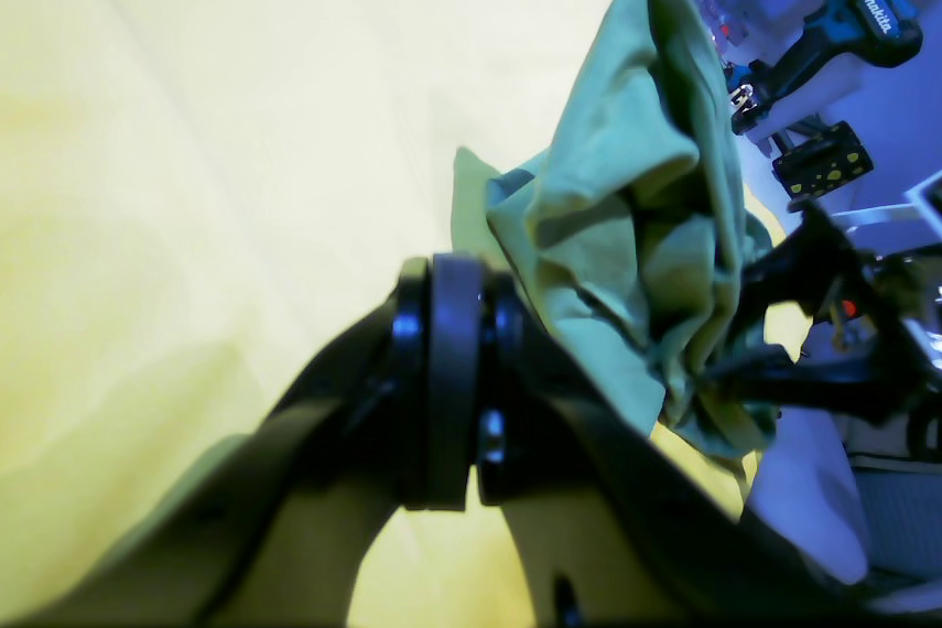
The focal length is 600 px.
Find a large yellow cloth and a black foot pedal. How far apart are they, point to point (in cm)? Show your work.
Large yellow cloth: at (97, 136), depth ≈ 17.6 cm
Black foot pedal: at (826, 161), depth ≈ 85.7 cm
Gap across the image ≈ 67.9 cm
Depth gap = 85.7 − 17.6 = 68.1 cm
Total distance = √(gap across the image² + depth gap²) = √(67.9² + 68.1²) = 96.2 cm
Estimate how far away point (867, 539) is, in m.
1.24
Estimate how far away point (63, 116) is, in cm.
17.1
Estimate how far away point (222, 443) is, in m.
0.16
